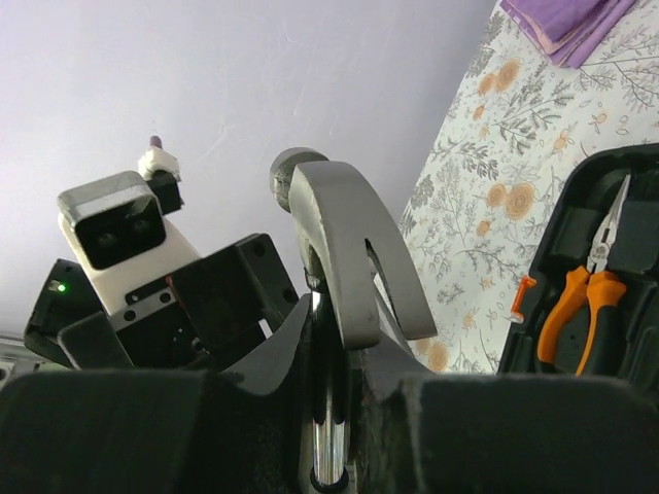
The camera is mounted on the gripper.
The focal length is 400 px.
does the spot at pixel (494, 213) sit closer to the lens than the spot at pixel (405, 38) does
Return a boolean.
true

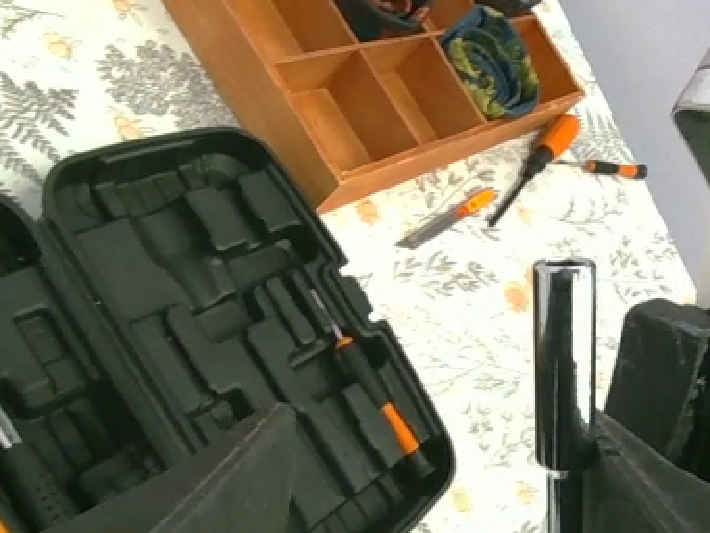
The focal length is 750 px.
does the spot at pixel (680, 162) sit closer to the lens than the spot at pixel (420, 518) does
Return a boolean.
false

